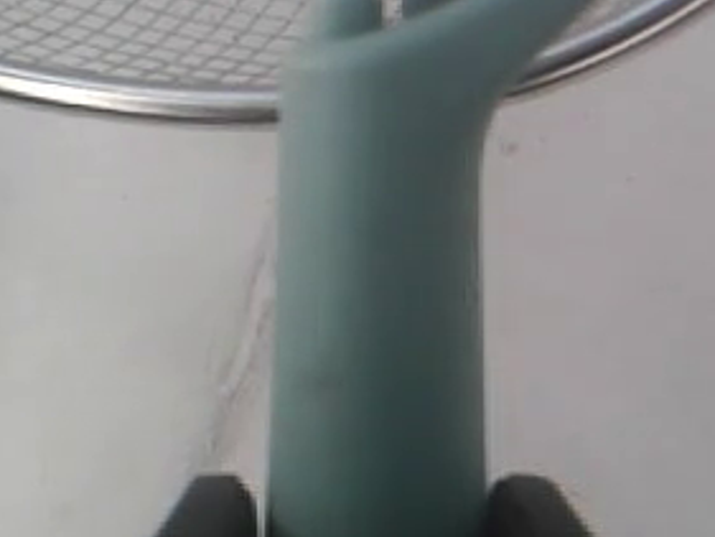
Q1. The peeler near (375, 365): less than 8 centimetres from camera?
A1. no

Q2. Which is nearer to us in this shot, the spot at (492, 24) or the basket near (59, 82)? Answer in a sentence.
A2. The nearer to the camera, of the spot at (492, 24) and the basket near (59, 82), is the spot at (492, 24).

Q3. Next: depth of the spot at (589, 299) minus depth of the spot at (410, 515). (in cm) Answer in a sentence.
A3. The camera's distance to the spot at (589, 299) is greater than its distance to the spot at (410, 515) by 14.6 centimetres.

